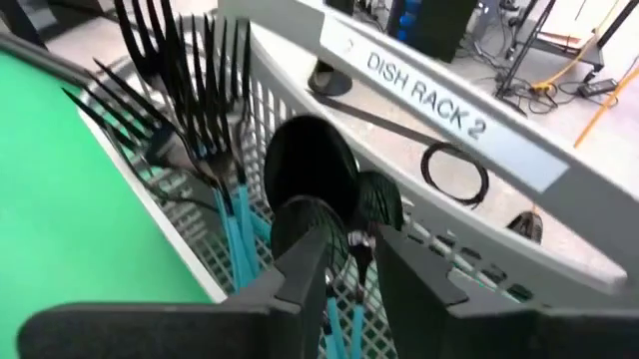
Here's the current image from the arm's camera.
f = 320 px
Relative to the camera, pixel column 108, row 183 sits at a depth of 31.9 centimeters.
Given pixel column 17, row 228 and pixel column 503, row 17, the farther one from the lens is pixel column 503, row 17.
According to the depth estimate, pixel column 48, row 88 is 40.4 centimeters from the camera.
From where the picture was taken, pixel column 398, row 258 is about 8.3 centimeters away.
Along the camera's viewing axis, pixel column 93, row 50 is 183.0 centimeters out.
